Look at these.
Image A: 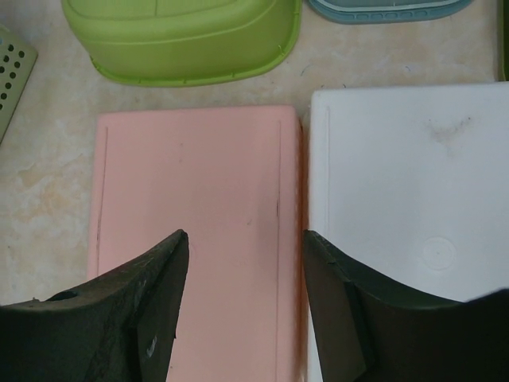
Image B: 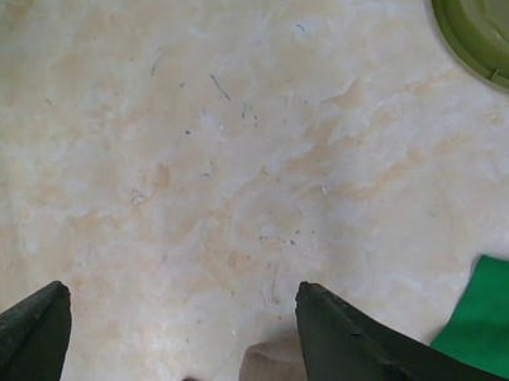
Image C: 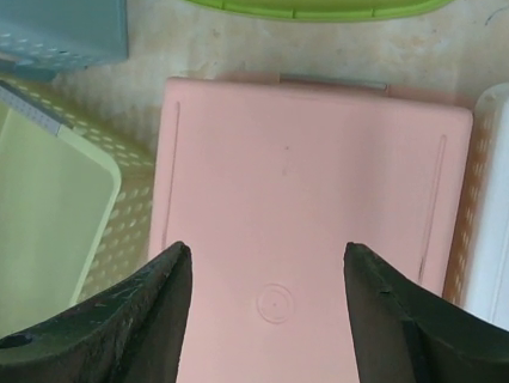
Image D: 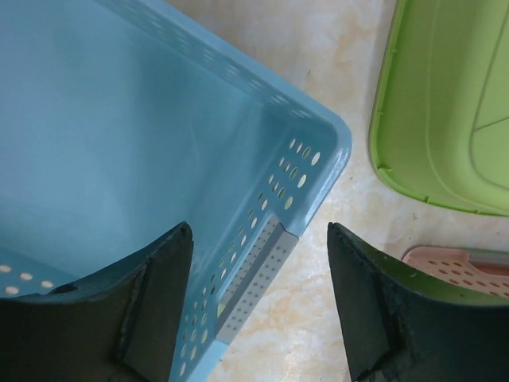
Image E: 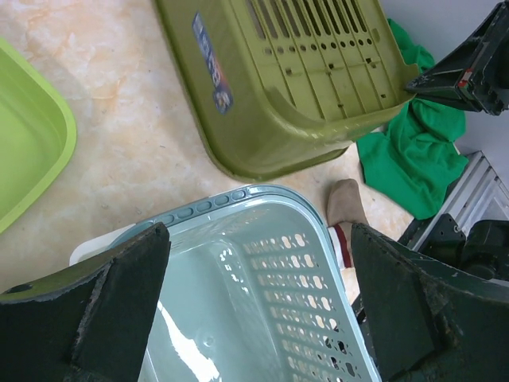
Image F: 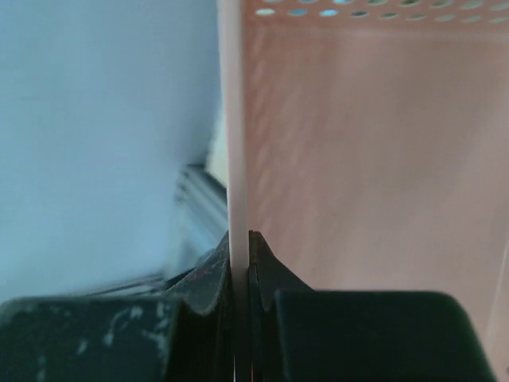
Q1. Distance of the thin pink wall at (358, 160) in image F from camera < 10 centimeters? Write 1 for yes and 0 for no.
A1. 0

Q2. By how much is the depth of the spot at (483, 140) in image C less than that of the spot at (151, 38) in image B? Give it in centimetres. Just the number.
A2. 12.0

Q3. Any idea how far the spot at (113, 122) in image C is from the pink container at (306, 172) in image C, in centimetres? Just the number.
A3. 22.3

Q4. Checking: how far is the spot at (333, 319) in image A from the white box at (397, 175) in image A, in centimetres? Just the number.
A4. 17.9

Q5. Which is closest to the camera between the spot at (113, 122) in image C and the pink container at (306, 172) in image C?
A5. pink container at (306, 172) in image C

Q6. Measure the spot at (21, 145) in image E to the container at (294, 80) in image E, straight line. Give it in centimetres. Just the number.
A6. 31.5

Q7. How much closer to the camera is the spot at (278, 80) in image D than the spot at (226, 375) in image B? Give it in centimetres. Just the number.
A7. 19.1

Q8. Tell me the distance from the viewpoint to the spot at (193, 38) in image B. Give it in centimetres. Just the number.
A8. 36.3

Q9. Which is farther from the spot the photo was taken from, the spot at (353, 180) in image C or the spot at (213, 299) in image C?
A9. spot at (213, 299) in image C

